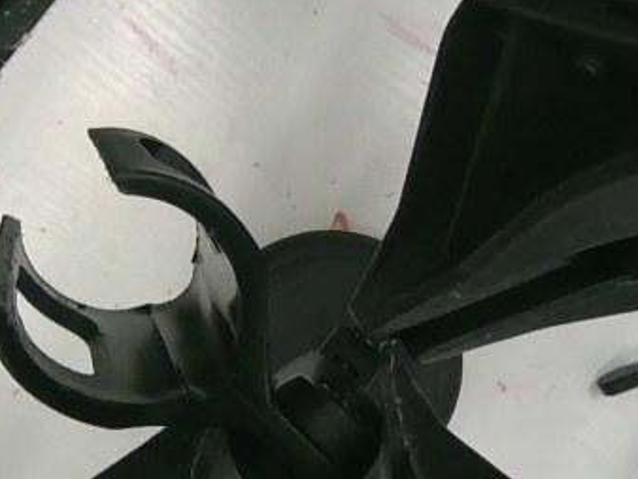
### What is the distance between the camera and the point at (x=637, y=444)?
352 mm

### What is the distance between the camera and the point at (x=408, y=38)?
352 mm

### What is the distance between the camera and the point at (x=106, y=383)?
108 mm

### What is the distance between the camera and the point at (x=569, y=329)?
352 mm

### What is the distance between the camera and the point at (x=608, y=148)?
124 mm

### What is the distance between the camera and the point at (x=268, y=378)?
108 mm

